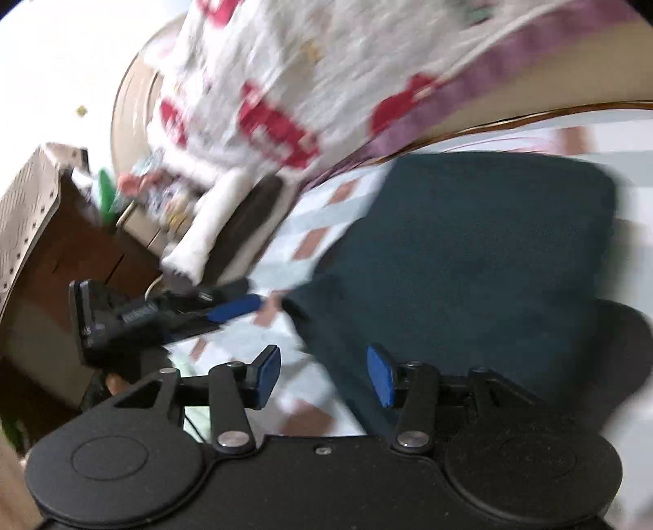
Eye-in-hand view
Q1. What is the distance between the camera and pixel (352,174)?
A1. Approximately 57.5 cm.

Q2. Is it the brown cabinet at (61,253) or pixel (168,297) that's farther from the camera?
A2. The brown cabinet at (61,253).

Q3. How far back from the lens is pixel (186,310)?
A3. Approximately 22.0 cm.

Q4. Estimate depth: pixel (312,107).
A4. Approximately 52.0 cm.

Q5. Does the gap between the lens and pixel (219,345) exceed 100 cm? (Y/N)
A5. N.

